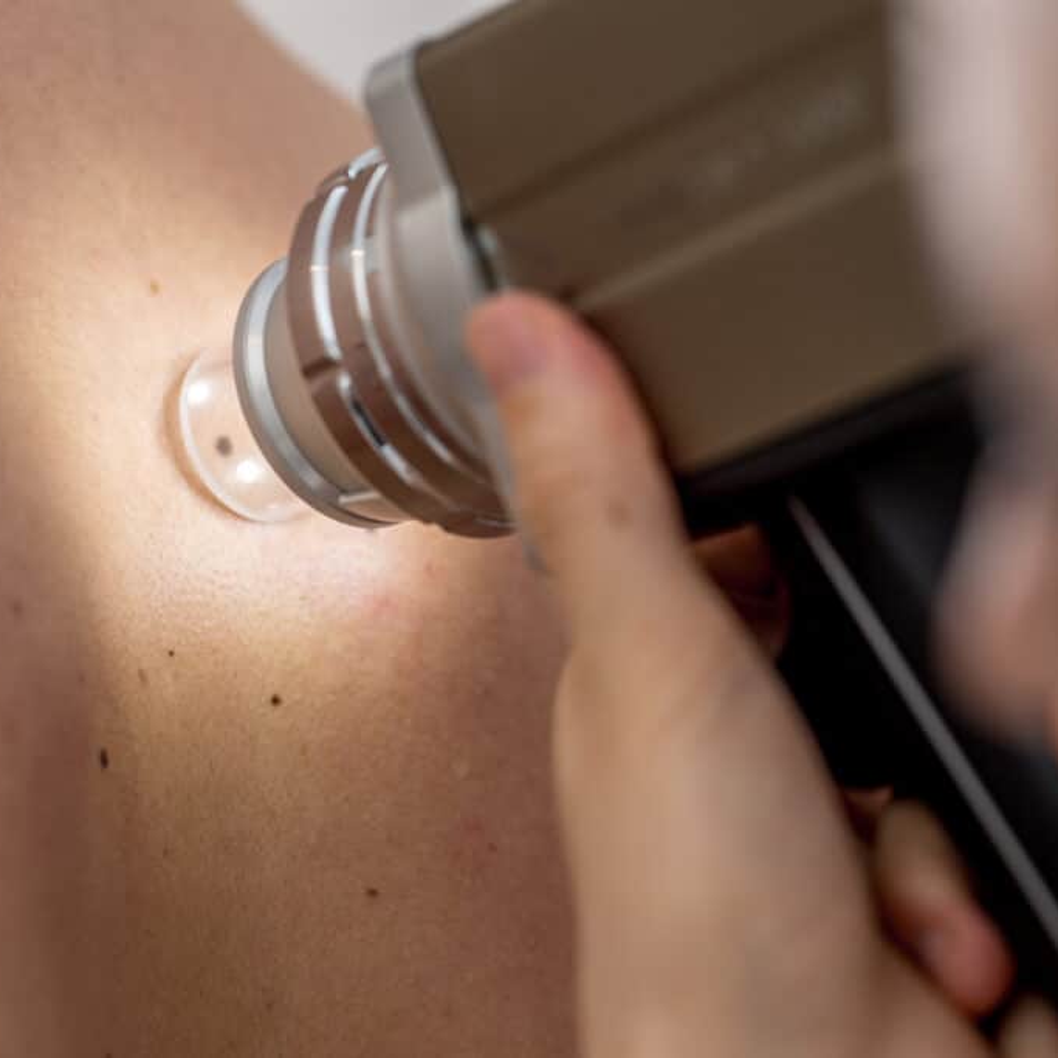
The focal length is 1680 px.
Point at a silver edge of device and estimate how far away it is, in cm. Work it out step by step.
Pixel: (432, 265)
Opposite edges: (388, 59), (502, 498)
Size in pixels = √((502 - 388)² + (498 - 59)²) = 454 px
Actual size ≈ 5.3 cm
Distance from the camera = focal length × actual size / size in pixels = 1680 × 5.3 / 454 = 19.6 cm
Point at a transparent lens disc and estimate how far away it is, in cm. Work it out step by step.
Pixel: (228, 446)
Opposite edges: (189, 366), (268, 521)
Size in pixels = √((268 - 189)² + (521 - 366)²) = 174 px
Actual size ≈ 2.9 cm
Distance from the camera = focal length × actual size / size in pixels = 1680 × 2.9 / 174 = 28.0 cm
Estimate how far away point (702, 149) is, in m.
0.181
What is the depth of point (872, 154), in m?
0.175
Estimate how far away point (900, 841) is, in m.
0.210
